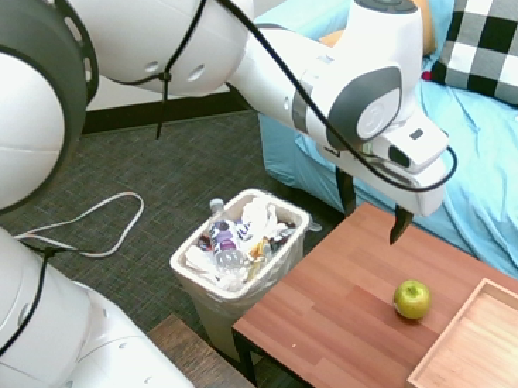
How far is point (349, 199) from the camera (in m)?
0.834
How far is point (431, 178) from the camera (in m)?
0.679
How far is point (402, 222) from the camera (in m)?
0.780
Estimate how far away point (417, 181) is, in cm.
67.8
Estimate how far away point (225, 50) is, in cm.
37.1
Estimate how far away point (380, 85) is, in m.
0.561
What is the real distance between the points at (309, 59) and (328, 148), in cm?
22.6
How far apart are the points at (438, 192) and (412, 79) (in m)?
0.150
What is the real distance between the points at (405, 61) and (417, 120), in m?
0.095
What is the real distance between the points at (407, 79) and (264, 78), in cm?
15.9
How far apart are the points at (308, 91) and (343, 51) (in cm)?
5.4
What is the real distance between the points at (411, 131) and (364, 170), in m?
0.104
